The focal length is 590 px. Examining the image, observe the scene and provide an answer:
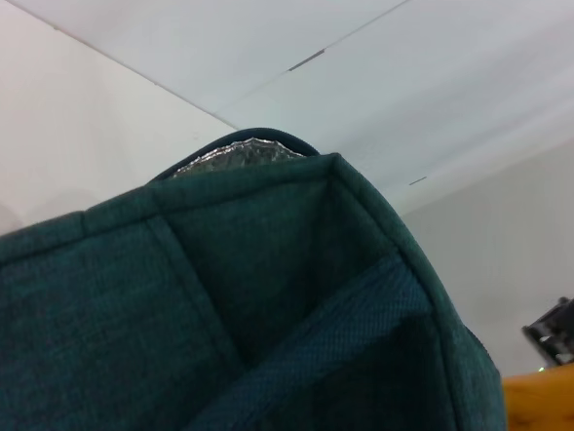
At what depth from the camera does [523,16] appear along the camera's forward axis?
27.23 inches

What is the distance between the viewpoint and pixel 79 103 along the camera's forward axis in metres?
0.418

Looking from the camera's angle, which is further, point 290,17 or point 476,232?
point 476,232

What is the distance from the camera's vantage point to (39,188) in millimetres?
343

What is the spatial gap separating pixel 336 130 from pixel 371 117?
0.052 m

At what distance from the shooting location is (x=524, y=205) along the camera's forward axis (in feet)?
4.867

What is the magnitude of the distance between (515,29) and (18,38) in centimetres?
56.7

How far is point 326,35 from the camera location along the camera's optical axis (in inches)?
22.37

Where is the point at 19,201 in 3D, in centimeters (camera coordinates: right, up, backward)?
(-14.4, 0.8, -32.4)

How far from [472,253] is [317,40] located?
1.063 m

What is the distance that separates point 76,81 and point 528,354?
1.390m

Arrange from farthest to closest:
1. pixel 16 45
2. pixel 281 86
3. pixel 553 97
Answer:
1. pixel 553 97
2. pixel 281 86
3. pixel 16 45

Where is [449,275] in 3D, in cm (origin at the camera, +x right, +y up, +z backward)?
(41.4, -15.3, -151.4)

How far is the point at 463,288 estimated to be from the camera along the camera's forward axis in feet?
4.951

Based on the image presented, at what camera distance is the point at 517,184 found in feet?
4.874

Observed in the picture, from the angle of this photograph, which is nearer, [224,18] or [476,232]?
[224,18]

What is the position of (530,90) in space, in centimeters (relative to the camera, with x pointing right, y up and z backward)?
(39.1, 20.1, -96.3)

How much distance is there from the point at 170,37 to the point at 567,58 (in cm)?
65.4

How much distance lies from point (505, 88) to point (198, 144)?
539mm

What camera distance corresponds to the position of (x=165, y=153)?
508 mm

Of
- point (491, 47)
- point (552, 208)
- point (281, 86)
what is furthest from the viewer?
point (552, 208)

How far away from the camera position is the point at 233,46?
52.5 cm
